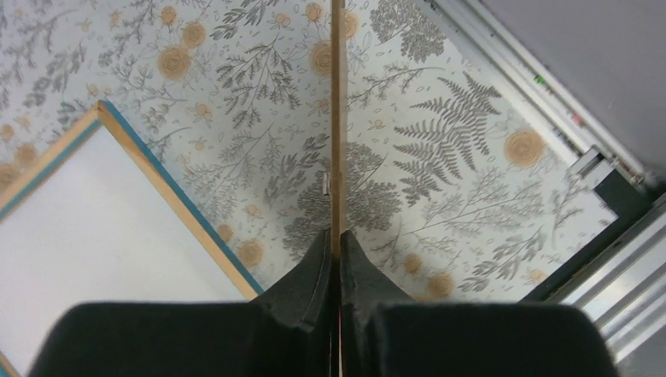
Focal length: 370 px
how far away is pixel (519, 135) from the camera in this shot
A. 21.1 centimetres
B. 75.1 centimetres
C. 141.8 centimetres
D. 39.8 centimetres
D. 39.8 centimetres
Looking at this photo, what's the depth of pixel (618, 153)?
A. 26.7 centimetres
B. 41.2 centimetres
B. 41.2 centimetres
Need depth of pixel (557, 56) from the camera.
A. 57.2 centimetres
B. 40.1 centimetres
B. 40.1 centimetres
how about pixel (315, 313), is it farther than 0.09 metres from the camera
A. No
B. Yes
A. No
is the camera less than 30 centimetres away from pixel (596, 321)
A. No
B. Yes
A. No
